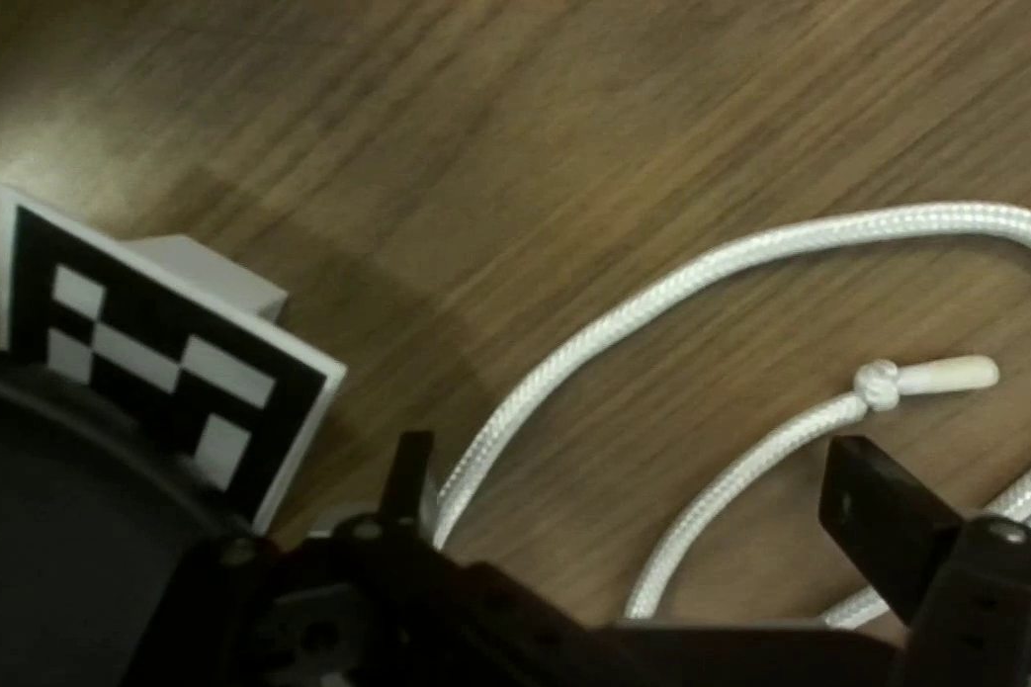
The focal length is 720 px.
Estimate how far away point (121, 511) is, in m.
0.17
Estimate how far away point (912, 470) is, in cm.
16.9
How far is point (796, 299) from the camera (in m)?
0.16
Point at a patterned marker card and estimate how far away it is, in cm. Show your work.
Pixel: (221, 384)
Endpoints: (0, 278), (305, 450)
Apparent size = sqrt((305 - 0)^2 + (450 - 278)^2) = 350 px
Real size: about 6.6 cm
Distance = focal length * real size / apparent size = 720 * 6.6 / 350 = 13.6 cm
